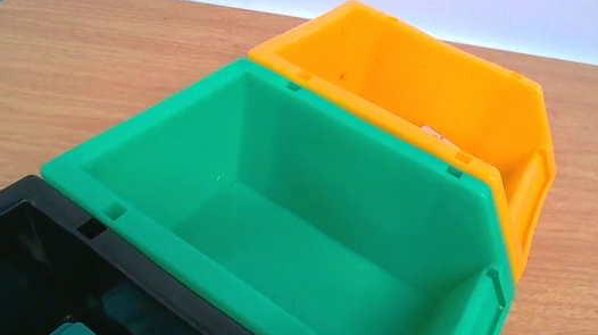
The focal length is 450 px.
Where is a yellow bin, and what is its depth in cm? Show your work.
Pixel: (466, 109)
Opposite edges: (325, 14), (544, 197)
Apparent size = sqrt((544 - 325)**2 + (197 - 14)**2) = 285 px
Physical size ~ 17.9 cm
Distance from the camera = focal length * physical size / apparent size = 450 * 17.9 / 285 = 28.3 cm
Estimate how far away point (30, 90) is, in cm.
30.3
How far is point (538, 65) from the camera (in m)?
0.477
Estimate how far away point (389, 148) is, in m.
0.206
